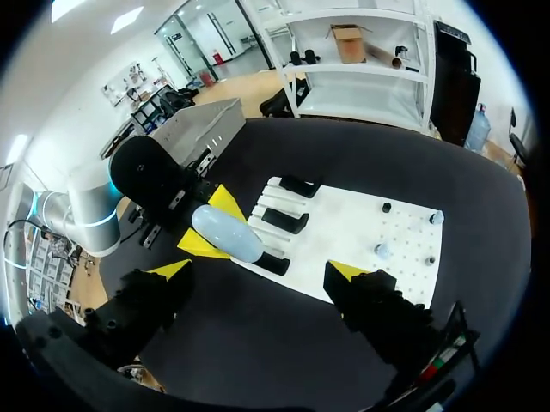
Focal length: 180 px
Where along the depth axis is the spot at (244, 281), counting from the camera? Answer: The camera is 23.9 cm from the spot at (244, 281).
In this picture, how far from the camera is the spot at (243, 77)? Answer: That's 301.1 cm.
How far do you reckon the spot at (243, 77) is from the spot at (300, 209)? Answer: Best guess: 371.5 cm.
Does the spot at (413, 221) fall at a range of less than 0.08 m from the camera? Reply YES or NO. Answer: NO
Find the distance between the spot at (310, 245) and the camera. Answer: Around 23.1 cm.
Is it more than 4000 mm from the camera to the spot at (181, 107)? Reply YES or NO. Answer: NO
